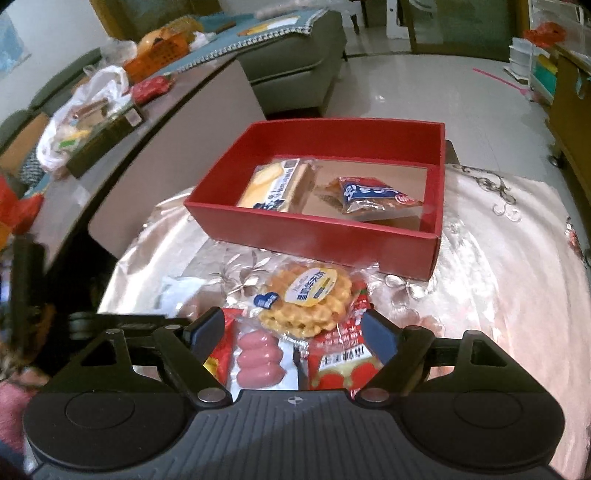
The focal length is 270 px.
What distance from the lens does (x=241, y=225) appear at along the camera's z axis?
29.8 cm

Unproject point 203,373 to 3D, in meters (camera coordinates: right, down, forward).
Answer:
(-0.024, 0.032, 0.064)

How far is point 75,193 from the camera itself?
0.371 metres

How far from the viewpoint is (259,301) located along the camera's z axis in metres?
0.216

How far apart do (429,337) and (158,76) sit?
0.806 m

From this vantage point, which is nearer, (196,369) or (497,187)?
(196,369)

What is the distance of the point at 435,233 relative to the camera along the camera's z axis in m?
0.193

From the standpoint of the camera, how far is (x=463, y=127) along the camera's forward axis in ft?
2.455

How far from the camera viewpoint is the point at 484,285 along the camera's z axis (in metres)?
0.220

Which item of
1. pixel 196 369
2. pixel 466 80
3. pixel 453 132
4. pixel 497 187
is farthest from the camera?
pixel 466 80

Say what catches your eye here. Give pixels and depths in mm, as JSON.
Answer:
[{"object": "sausage pack", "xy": [255, 358], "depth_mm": 215}, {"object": "red box", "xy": [325, 236], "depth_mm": 250}]

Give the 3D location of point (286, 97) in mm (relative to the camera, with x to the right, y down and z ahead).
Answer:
(-28, -490, 788)

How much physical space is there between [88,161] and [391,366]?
1.898ft

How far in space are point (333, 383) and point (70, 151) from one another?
0.670 meters

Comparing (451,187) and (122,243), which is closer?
(451,187)

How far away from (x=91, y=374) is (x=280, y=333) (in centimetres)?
17.4

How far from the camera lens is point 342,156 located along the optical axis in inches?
15.07

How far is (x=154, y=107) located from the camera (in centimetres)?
48.4
